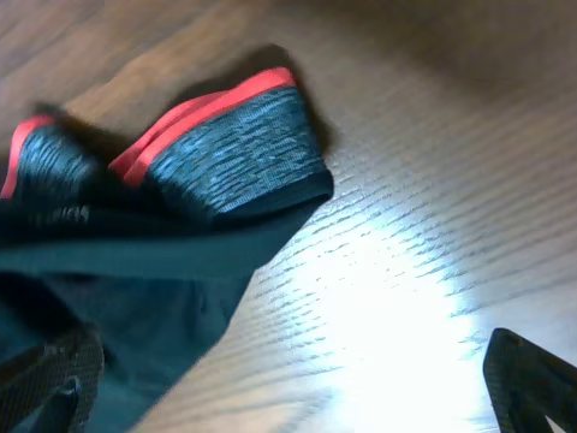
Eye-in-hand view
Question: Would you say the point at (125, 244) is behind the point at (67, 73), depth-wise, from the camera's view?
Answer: no

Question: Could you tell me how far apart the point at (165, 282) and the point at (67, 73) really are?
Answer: around 11.1cm

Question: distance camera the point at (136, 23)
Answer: around 17.4cm

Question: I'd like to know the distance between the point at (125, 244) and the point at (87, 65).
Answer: around 9.1cm

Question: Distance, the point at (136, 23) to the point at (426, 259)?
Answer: around 17.0cm

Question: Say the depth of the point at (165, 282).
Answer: around 18.9cm

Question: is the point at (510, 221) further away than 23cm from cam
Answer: no

